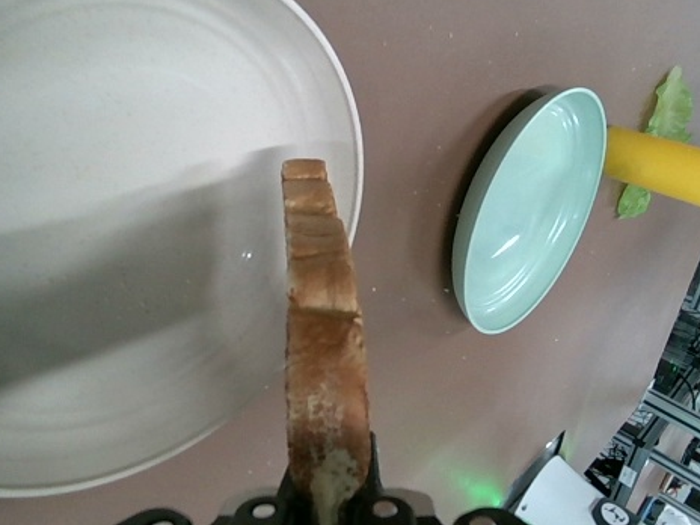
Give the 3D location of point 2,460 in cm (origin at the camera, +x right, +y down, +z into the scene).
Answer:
(-12.4, 7.1, 21.4)

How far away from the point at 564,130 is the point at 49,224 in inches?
15.12

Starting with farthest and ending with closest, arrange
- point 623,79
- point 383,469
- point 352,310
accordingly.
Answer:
point 623,79, point 383,469, point 352,310

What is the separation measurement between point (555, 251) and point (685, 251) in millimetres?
772

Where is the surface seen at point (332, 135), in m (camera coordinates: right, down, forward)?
(-0.008, -0.058, 0.263)

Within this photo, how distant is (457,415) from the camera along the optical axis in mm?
565

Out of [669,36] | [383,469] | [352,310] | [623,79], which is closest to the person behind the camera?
[352,310]

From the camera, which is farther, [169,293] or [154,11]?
[169,293]

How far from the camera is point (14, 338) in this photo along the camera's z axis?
20.7 cm

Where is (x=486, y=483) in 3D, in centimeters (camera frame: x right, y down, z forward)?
(17.0, 27.4, 72.5)

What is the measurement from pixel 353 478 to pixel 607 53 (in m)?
0.49

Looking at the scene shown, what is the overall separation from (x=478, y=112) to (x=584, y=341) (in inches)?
21.28

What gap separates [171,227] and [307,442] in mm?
136

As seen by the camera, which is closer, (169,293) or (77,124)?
(77,124)

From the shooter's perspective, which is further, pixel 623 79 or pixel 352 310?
pixel 623 79

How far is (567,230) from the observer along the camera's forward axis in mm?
532

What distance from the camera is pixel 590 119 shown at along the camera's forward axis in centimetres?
46.2

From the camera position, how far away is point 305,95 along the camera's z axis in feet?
0.81

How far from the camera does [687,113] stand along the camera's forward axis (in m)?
0.71

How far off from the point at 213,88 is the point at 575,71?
0.34 m

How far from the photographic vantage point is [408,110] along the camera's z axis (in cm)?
32.6

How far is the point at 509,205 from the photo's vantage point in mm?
449

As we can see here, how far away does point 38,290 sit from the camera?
0.674 ft
